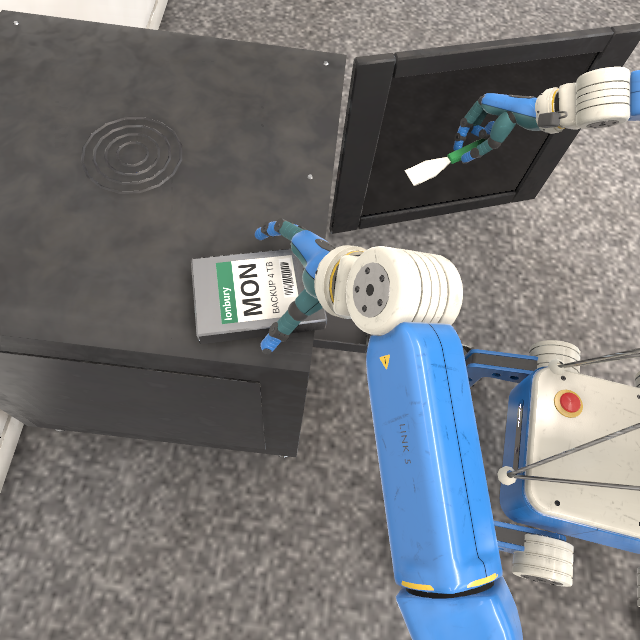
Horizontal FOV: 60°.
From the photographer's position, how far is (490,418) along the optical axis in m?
1.242

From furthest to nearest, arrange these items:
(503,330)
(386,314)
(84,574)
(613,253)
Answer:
(613,253) → (503,330) → (84,574) → (386,314)

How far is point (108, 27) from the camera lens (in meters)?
0.845

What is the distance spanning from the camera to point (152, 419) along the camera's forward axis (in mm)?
920

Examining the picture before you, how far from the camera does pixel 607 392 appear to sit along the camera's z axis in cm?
92.1

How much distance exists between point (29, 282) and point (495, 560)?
1.887 feet

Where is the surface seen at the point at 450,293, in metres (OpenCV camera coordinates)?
(0.101, -0.020, 0.428)

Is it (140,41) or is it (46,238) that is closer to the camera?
(46,238)

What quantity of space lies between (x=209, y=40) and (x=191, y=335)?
49.1 centimetres

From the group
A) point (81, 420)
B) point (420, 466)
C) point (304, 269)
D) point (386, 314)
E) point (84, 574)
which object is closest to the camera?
point (420, 466)

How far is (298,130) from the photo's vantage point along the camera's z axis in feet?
2.566

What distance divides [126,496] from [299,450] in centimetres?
36.1

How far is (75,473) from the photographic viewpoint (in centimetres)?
113.1

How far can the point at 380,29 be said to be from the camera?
177.4 cm

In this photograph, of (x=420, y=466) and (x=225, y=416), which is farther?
(x=225, y=416)

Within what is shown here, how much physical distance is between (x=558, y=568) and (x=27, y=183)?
3.072ft

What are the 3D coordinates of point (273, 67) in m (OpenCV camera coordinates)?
(-0.070, -0.379, 0.832)

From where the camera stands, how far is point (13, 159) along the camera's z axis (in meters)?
0.727

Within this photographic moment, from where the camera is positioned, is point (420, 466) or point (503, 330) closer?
point (420, 466)

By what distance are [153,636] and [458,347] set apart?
3.003 ft

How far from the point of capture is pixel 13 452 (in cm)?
113.7

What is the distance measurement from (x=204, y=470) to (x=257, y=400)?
1.522ft

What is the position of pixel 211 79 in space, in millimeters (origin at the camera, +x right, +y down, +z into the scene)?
(-159, -352, 813)
